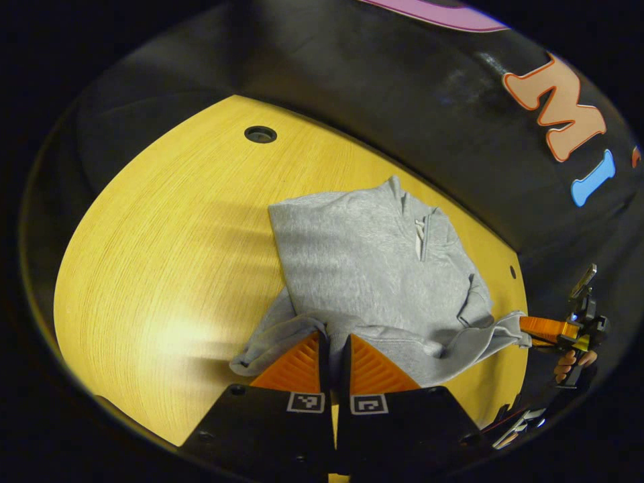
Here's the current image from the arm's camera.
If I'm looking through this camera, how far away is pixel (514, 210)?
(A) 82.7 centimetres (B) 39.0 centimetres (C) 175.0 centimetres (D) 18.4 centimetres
B
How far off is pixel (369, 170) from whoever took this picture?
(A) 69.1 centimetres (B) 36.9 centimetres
B
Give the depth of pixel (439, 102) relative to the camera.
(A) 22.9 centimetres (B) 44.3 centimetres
A
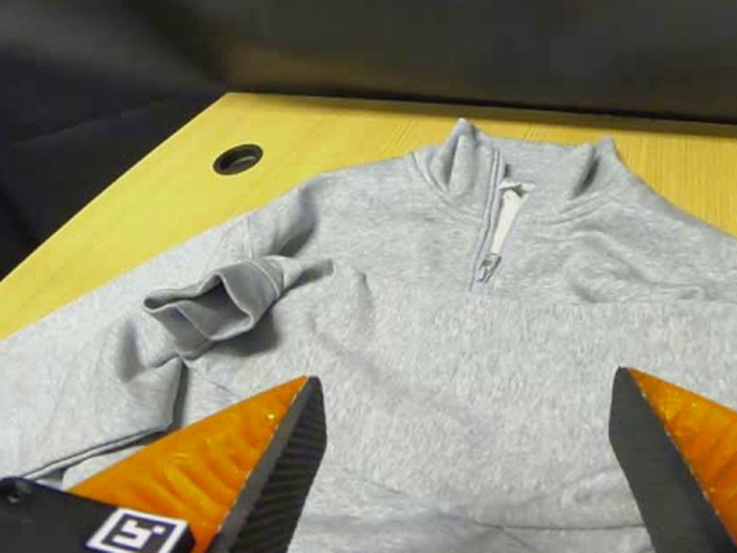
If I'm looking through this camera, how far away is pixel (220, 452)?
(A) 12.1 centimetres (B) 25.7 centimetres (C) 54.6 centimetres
A
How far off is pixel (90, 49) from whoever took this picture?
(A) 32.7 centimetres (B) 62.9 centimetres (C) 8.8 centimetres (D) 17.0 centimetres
B
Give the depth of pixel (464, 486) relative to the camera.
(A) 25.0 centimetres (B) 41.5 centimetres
A
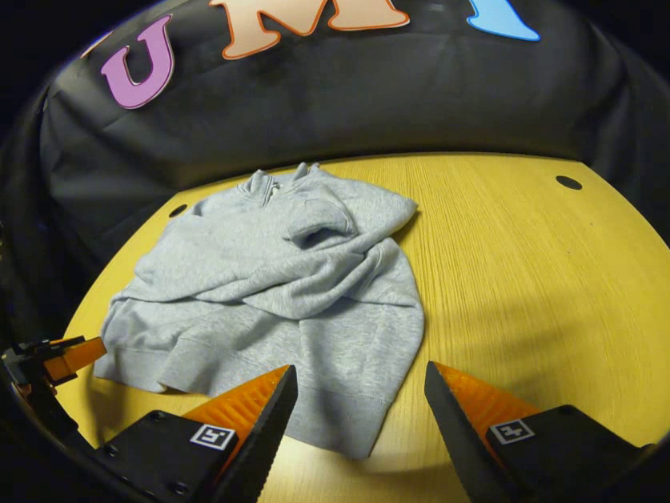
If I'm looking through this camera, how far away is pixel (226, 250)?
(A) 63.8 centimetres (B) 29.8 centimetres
B
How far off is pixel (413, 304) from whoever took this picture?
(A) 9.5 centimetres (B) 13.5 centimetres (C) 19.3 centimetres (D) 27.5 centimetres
C
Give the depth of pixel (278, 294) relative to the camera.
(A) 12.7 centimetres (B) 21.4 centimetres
B
